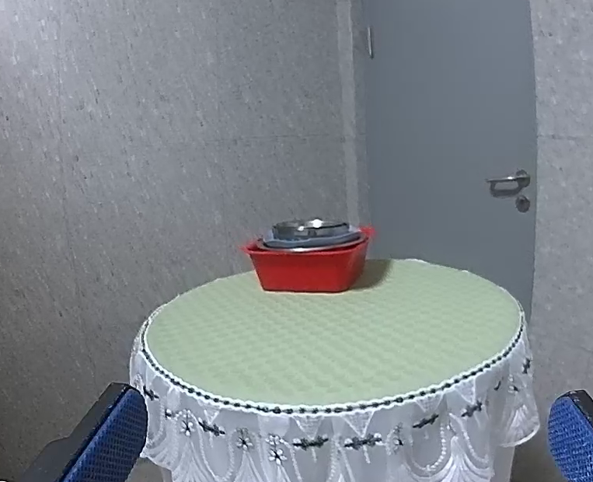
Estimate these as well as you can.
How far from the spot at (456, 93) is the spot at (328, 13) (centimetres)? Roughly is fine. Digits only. 86
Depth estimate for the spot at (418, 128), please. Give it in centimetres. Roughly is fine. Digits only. 199
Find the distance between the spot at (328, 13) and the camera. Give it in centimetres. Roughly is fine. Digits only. 223
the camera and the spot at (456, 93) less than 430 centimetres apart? yes
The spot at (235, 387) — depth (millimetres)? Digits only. 582
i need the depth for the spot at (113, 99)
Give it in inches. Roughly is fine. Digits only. 70
